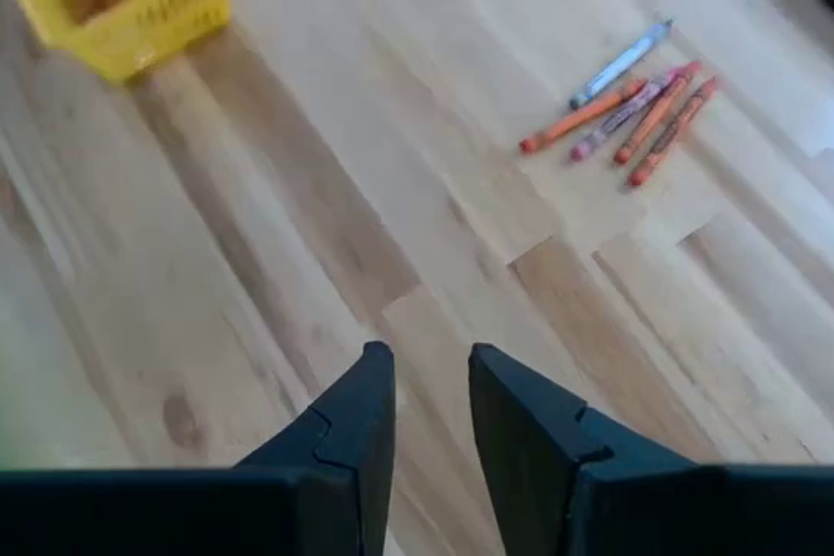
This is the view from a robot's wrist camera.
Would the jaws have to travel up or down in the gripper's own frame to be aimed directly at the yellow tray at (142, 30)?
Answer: You'd move up.
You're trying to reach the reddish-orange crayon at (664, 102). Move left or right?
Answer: Right, judging by the image.
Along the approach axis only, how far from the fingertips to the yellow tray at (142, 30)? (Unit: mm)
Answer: The yellow tray at (142, 30): 231 mm.
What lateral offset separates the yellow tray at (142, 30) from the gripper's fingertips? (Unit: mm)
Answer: About 159 mm left.
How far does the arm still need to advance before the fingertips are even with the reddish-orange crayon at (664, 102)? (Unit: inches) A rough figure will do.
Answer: About 9 in.
